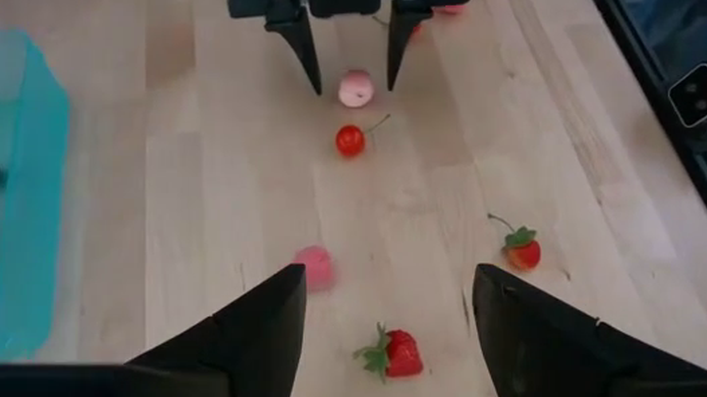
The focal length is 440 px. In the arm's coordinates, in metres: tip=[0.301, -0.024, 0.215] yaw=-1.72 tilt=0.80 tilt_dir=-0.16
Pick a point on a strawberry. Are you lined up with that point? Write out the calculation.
Strawberry: pixel (395, 362)
Going straight down, the gripper lands at: (365, 371)
Gap right in the image ≈ 0.019 m
Gap up in the image ≈ 0.003 m
Image right, in the arm's axes = (cos(yaw), sin(yaw)) = (cos(-1.72), sin(-1.72)) = (-0.149, -0.989)
Image up, in the arm's axes = (-sin(yaw), cos(yaw)) = (0.989, -0.149)
Move = gap right * image right + gap up * image up = 0.019 * (-0.149, -0.989) + 0.003 * (0.989, -0.149) = (0.000, -0.019) m
Target = tip + move = (0.301, -0.024) + (0.000, -0.019) = (0.301, -0.043) m
Distance to move = sqrt(0.000^2 + (-0.019)^2) = 0.019 m
Lined up (within 0.02 m)? 0.019 < 0.02, so yes
